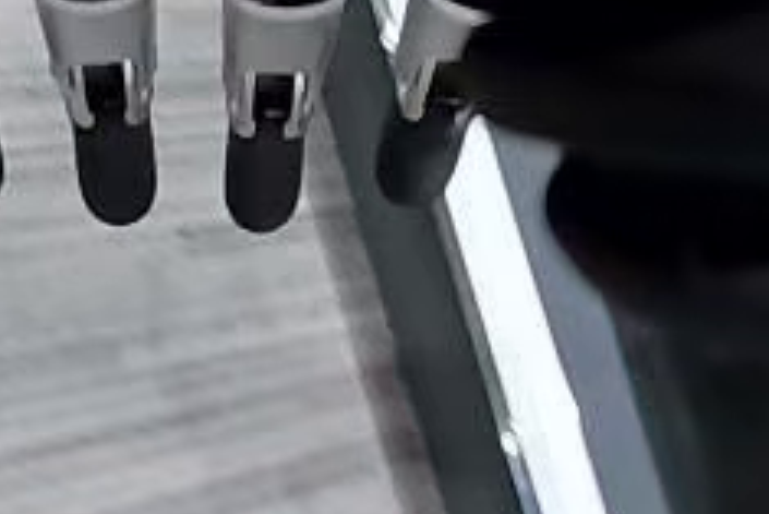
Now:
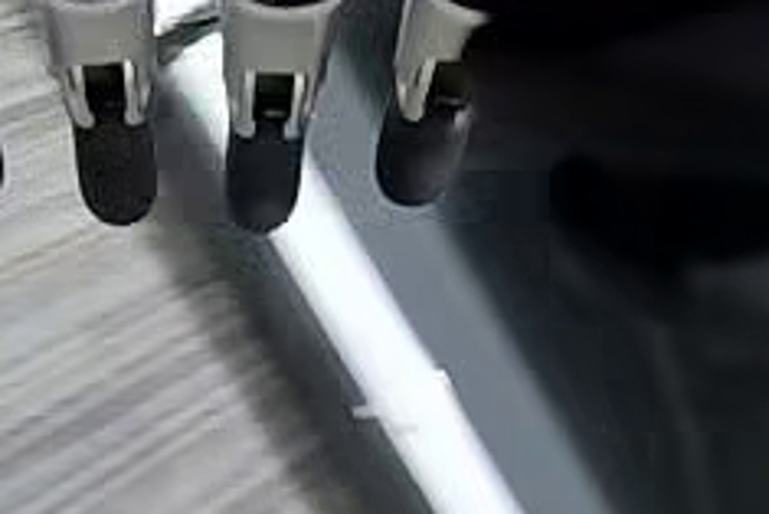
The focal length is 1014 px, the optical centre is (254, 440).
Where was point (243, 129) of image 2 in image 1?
on the gripper
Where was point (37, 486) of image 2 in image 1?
hidden
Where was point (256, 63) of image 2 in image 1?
on the gripper
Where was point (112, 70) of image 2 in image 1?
on the gripper
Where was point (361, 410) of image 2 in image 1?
hidden
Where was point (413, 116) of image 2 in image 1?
on the gripper
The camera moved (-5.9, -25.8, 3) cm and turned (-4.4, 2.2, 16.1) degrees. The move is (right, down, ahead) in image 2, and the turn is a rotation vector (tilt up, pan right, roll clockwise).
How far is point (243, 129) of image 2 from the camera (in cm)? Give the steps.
Same point in image 1: it moves with the camera, so can't triangulate
Estimated depth ≈ 16.8 cm
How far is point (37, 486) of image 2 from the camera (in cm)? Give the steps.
Same point in image 1: hidden, so can't triangulate
Estimated depth ≈ 64.0 cm
